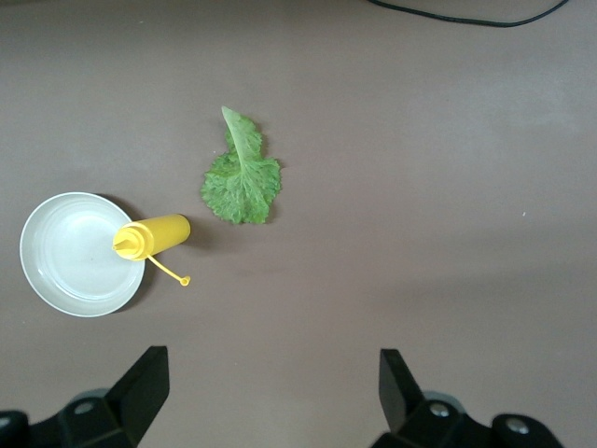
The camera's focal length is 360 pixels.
side shift to align with the leaf: Left: 7.5 cm
distance, fingertips to the yellow squeeze bottle: 31.2 cm
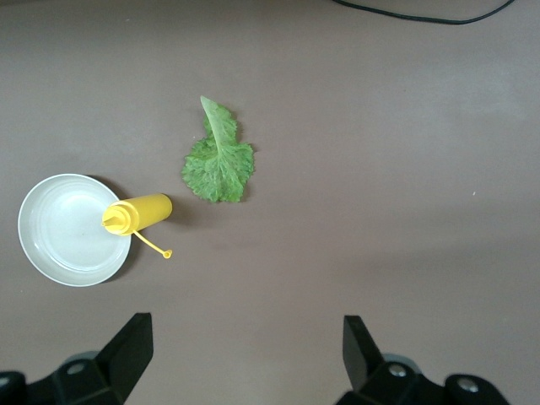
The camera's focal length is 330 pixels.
side shift to align with the yellow squeeze bottle: Left: 17.3 cm
distance, fingertips to the leaf: 40.3 cm
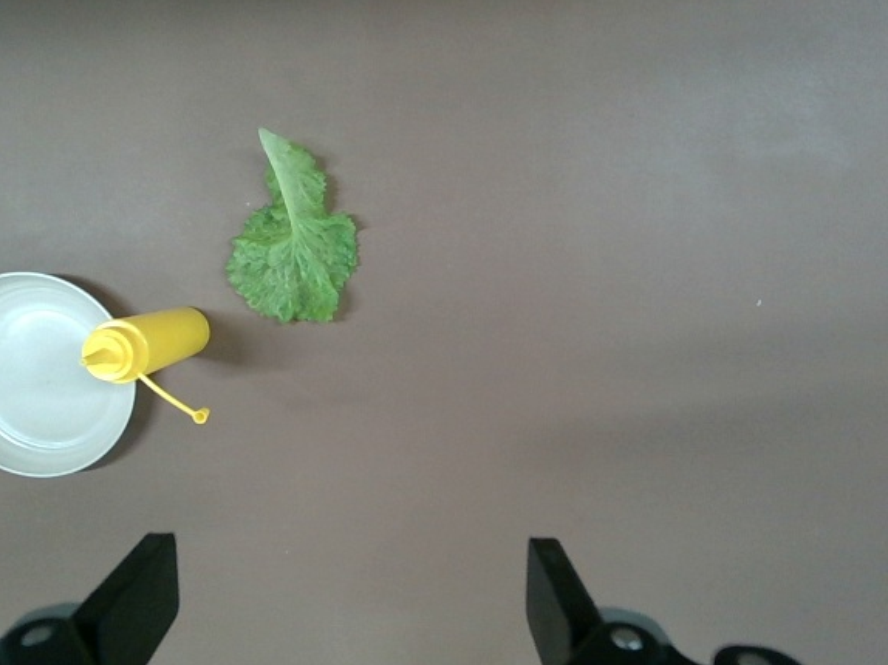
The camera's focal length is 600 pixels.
side shift to align with the yellow squeeze bottle: Left: 17.9 cm
distance, fingertips to the leaf: 41.0 cm
